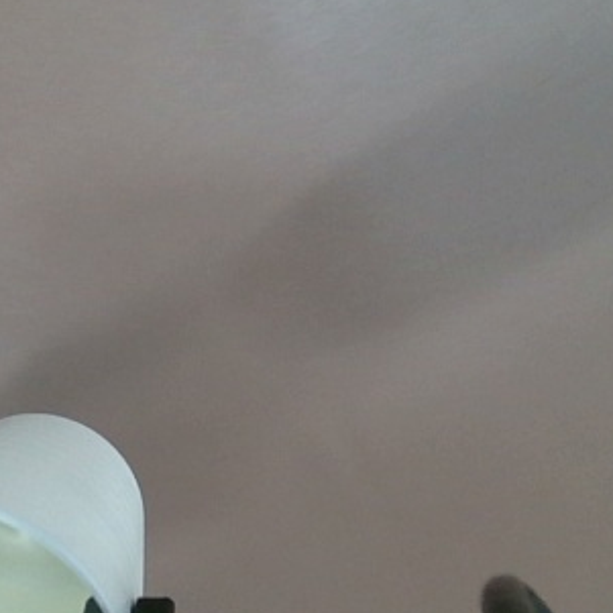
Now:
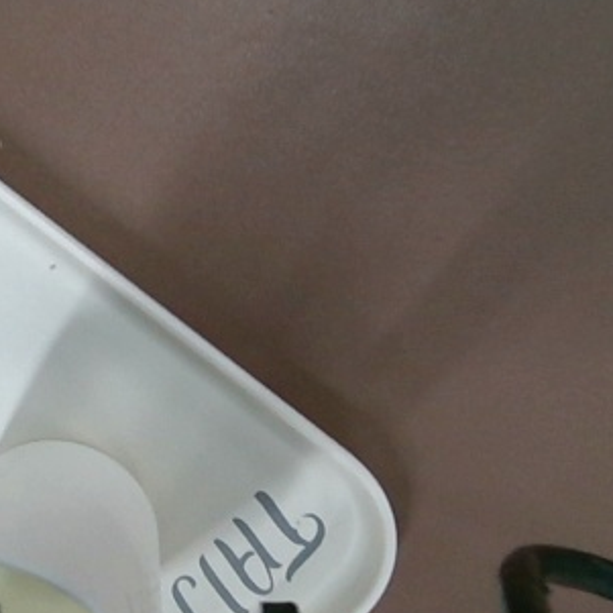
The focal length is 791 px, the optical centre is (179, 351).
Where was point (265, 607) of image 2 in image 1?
on the gripper
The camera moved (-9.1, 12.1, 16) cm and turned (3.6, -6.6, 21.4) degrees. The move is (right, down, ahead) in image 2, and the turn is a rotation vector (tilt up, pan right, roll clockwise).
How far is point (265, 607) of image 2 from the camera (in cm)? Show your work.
Same point in image 1: it moves with the camera, so can't triangulate
Depth by eye ≈ 15.2 cm
